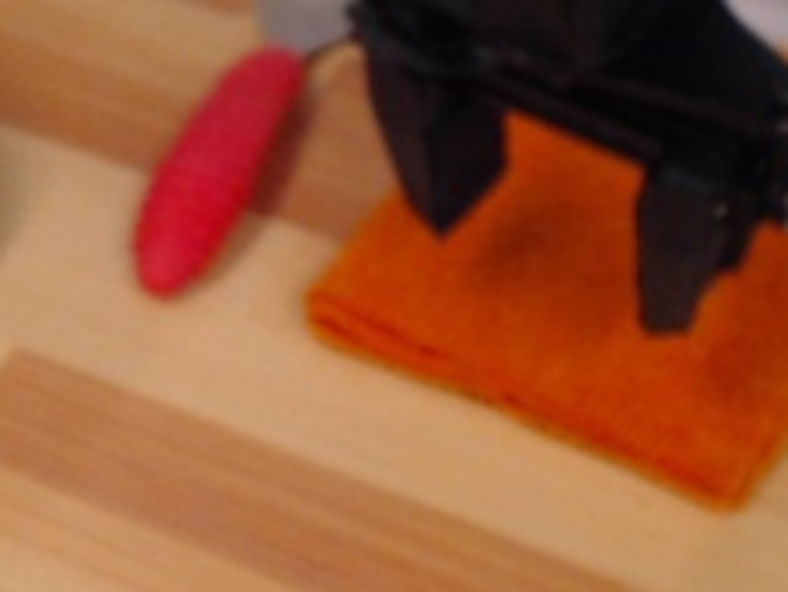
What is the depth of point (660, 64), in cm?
38.2
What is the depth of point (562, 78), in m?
0.409
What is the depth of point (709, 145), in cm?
38.6
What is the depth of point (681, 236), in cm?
39.4
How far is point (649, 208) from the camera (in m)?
0.394
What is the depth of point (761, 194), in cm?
38.6
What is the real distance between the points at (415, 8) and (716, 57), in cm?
6.5
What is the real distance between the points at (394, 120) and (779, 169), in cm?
8.3
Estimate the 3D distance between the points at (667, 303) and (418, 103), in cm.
6.2
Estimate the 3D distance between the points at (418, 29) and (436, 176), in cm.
3.5
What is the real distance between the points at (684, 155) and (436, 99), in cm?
6.0
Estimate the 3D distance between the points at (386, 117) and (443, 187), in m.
0.022
